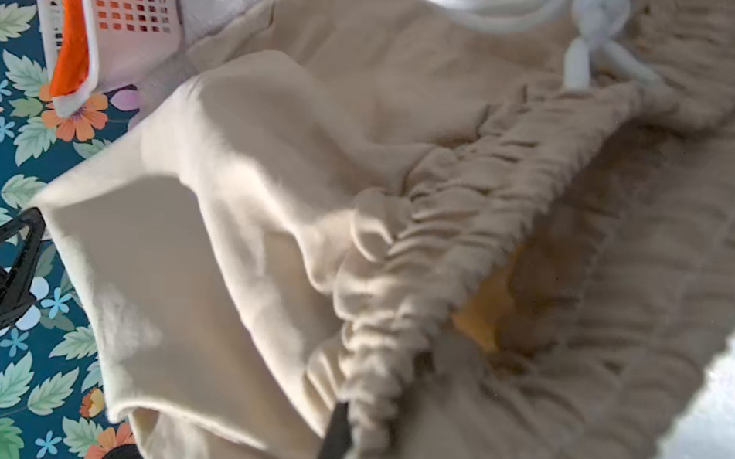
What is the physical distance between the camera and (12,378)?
78.4cm

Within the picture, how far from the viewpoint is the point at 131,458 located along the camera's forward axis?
555mm

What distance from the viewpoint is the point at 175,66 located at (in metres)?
0.604

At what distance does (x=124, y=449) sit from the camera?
0.568m

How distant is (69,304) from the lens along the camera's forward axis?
2.671 ft

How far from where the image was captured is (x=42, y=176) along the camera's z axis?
76.0cm

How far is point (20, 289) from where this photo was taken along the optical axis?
468 millimetres
